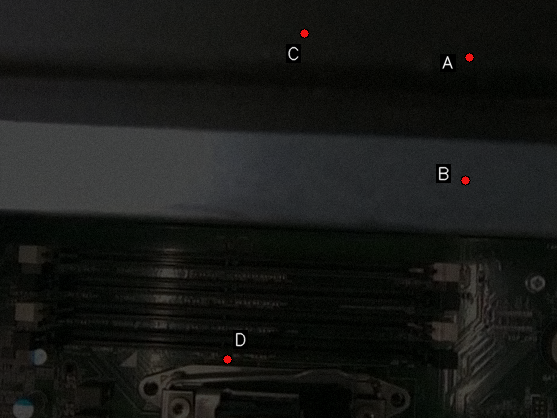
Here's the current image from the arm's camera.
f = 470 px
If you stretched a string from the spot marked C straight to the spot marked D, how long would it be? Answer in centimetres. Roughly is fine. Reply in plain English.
Straight-line distance, the spot marked C to the spot marked D: 16 cm.
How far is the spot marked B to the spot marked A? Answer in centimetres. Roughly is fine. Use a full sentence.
The 3D distance between the spot marked B and the spot marked A comes to 1 cm.
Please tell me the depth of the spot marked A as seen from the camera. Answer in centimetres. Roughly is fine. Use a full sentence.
Relative to the camera, the spot marked A sits at a depth of 3 cm.
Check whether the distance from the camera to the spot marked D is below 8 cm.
No.
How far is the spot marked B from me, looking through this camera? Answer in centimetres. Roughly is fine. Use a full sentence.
From where the picture was taken, the spot marked B is about 3 cm away.
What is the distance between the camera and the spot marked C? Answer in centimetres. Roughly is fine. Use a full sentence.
The picture puts the spot marked C at a depth of 3 cm.
